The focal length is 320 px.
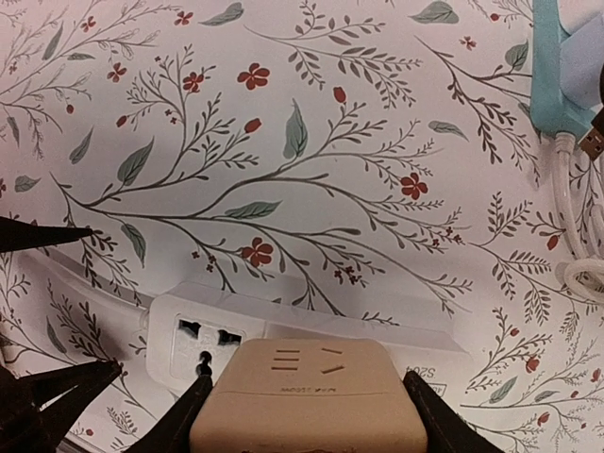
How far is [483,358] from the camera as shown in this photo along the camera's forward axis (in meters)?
0.16

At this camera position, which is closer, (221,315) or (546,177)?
(221,315)

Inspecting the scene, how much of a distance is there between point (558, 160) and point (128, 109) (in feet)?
0.86

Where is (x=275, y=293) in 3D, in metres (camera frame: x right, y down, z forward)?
(-0.015, 0.035, 0.164)

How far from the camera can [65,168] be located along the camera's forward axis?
0.17m

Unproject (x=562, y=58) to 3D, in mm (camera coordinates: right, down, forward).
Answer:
(150, -95, 126)

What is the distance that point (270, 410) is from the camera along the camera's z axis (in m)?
0.07

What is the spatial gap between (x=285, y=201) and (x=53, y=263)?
0.530 ft

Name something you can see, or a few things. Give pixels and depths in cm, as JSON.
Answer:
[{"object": "tan plug", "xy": [307, 408], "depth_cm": 6.6}]

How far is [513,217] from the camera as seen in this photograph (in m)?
0.16

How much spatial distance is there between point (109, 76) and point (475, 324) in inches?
10.66

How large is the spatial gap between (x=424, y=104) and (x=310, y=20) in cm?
8.2

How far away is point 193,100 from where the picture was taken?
165mm

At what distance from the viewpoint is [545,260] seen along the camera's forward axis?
159mm

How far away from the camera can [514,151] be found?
6.27 inches

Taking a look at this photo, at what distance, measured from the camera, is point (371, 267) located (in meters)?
0.16

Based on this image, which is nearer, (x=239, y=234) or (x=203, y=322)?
(x=203, y=322)
